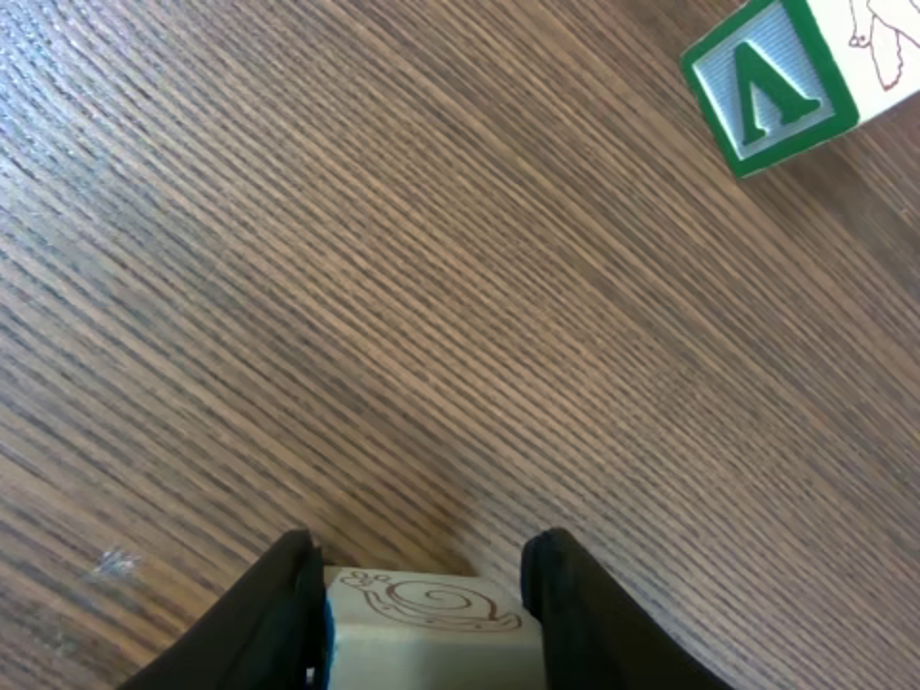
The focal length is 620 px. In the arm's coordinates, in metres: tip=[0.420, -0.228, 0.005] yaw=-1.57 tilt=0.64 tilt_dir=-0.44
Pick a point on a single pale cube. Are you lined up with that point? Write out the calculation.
Single pale cube: at (430, 618)
Spot straight below the gripper: (426, 566)
Offset right in the image ≈ -0.003 m
Offset up in the image ≈ -0.004 m
Image right, in the arm's axes = (cos(yaw), sin(yaw)) = (cos(-1.57), sin(-1.57)) = (0.001, -1.000)
Image up, in the arm's axes = (-sin(yaw), cos(yaw)) = (1.000, 0.001)
Move = offset right · image right + offset up · image up = -0.003 · (0.001, -1.000) + (-0.004) · (1.000, 0.001) = (-0.004, 0.003) m
Target = tip + move = (0.420, -0.228) + (-0.004, 0.003) = (0.416, -0.225) m
Distance to move = √((-0.004)² + 0.003²) = 0.005 m
Lined up (within 0.02 m)? 0.005 < 0.02, so yes
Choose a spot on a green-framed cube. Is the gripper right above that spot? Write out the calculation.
Green-framed cube: at (769, 87)
Spot straight below the gripper: (426, 566)
Offset right in the image ≈ 0.066 m
Offset up in the image ≈ 0.086 m
Image right, in the arm's axes = (cos(yaw), sin(yaw)) = (cos(-1.57), sin(-1.57)) = (0.001, -1.000)
Image up, in the arm's axes = (-sin(yaw), cos(yaw)) = (1.000, 0.001)
Move = offset right · image right + offset up · image up = 0.066 · (0.001, -1.000) + 0.086 · (1.000, 0.001) = (0.086, -0.066) m
Target = tip + move = (0.420, -0.228) + (0.086, -0.066) = (0.506, -0.294) m
Distance to move = √(0.086² + (-0.066)²) = 0.108 m
Lined up (within 0.02 m)? 0.108 ≥ 0.02, so no
